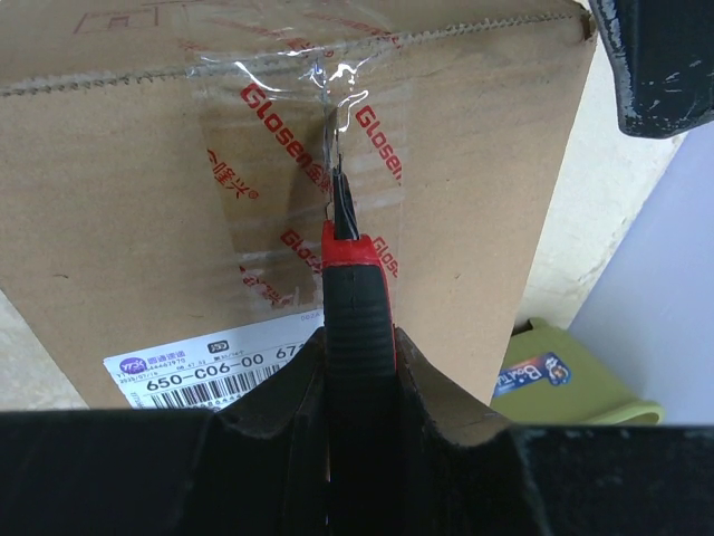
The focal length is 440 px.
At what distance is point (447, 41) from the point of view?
0.379ft

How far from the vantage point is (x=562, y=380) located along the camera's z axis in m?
0.488

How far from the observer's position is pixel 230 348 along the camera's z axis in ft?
0.515

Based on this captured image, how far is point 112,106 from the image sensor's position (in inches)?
3.95

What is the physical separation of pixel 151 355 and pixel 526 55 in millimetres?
151

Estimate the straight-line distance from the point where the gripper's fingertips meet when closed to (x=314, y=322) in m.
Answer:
0.021

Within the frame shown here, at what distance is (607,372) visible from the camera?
503mm

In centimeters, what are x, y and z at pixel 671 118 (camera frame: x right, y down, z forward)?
(7.5, -3.8, 10.7)

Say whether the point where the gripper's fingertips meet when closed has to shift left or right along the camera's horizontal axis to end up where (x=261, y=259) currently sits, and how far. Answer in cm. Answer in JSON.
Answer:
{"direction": "left", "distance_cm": 3.1}

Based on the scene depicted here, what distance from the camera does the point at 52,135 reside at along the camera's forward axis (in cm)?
10.0

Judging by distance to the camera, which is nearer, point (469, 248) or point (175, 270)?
point (175, 270)

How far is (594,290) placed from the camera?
1.965 ft

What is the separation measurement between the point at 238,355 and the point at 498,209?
0.109 meters

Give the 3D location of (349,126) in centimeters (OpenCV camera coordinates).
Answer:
(-0.4, -4.1, 12.0)

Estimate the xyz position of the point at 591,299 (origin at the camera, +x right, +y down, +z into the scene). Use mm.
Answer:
(313, 35, 605)

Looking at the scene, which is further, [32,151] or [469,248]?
[469,248]

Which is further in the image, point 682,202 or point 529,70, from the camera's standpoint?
point 682,202

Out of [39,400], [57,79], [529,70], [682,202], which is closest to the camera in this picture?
[57,79]

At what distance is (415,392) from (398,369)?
1.6 centimetres

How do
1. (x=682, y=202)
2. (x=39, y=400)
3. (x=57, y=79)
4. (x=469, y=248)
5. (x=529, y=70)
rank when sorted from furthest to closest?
(x=682, y=202)
(x=39, y=400)
(x=469, y=248)
(x=529, y=70)
(x=57, y=79)

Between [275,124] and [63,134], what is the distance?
0.049 meters

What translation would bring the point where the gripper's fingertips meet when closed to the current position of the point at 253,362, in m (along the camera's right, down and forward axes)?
(-0.041, 0.015, 0.016)

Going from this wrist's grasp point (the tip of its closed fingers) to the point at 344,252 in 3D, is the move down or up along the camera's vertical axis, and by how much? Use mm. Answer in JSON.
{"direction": "up", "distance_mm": 23}

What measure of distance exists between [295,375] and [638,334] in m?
0.584

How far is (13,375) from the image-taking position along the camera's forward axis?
34.9 cm

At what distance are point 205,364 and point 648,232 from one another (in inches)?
21.44

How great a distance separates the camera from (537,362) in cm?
51.2
